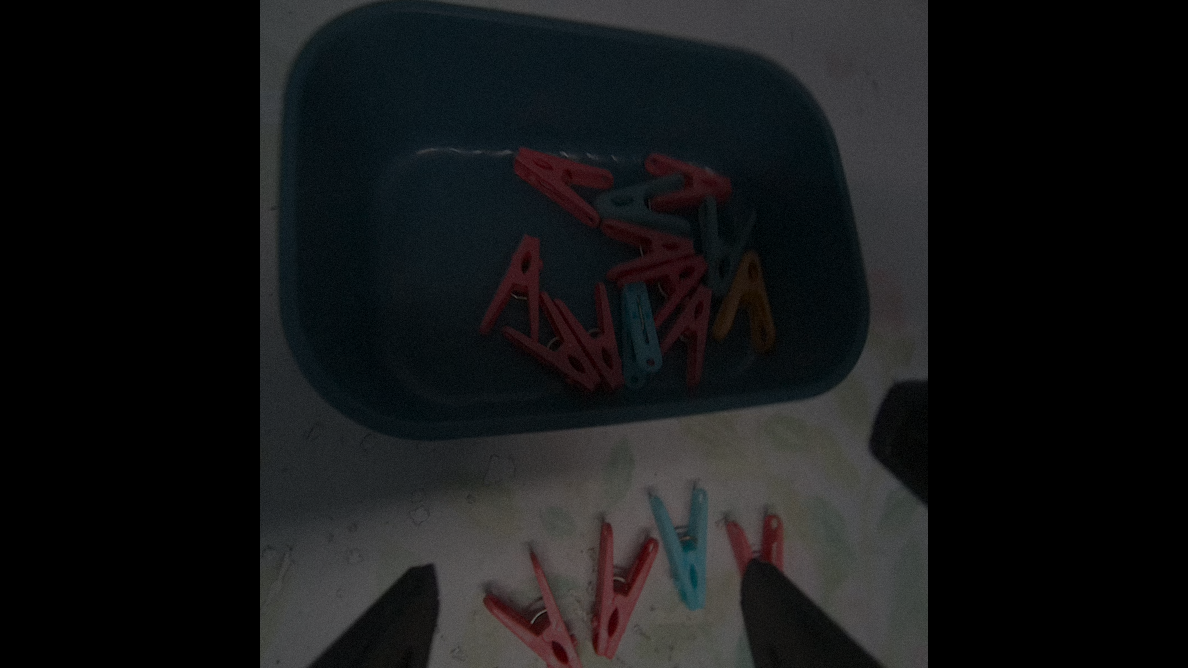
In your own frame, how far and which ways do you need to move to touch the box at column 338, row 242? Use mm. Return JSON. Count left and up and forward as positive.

{"left_mm": 107, "up_mm": 56, "forward_mm": 102}

